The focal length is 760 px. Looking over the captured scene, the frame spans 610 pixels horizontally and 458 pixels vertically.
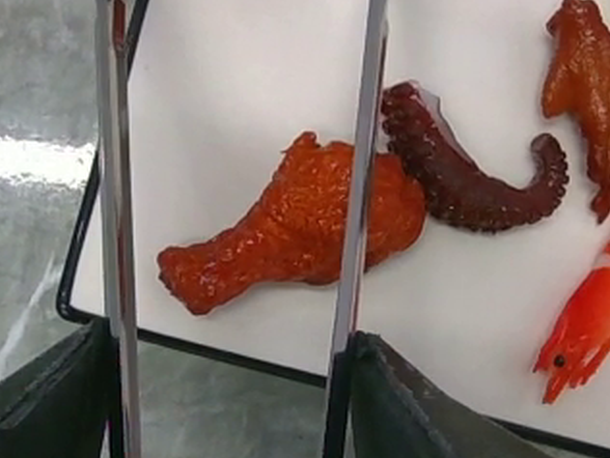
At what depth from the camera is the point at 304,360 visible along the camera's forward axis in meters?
0.212

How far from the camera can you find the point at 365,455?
0.410 feet

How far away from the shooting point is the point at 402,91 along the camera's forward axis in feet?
0.691

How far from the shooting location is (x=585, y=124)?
0.222 meters

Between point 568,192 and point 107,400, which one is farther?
point 568,192

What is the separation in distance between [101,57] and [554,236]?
14.5cm

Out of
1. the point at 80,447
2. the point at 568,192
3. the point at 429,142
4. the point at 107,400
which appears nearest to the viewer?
the point at 80,447

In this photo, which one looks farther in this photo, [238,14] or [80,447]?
[238,14]

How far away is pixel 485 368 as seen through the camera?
0.726ft

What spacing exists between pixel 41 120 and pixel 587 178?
16.4cm

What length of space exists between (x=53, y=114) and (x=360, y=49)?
93 millimetres

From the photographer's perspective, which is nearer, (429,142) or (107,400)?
(107,400)

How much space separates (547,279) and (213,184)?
0.336ft

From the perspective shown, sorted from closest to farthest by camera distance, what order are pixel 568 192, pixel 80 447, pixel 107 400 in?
pixel 80 447
pixel 107 400
pixel 568 192

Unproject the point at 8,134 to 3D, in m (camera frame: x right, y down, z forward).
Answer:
(-0.088, -0.028, 0.220)

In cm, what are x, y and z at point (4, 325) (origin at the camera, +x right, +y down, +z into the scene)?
(-8.8, 2.8, 21.6)

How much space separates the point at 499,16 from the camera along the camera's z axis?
23.2cm

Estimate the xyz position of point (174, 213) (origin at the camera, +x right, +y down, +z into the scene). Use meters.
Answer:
(-0.036, -0.004, 0.208)

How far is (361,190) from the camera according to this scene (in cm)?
19.7

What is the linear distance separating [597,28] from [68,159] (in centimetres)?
15.7

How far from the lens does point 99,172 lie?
0.205m

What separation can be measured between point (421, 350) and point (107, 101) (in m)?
0.116

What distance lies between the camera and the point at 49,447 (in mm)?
104
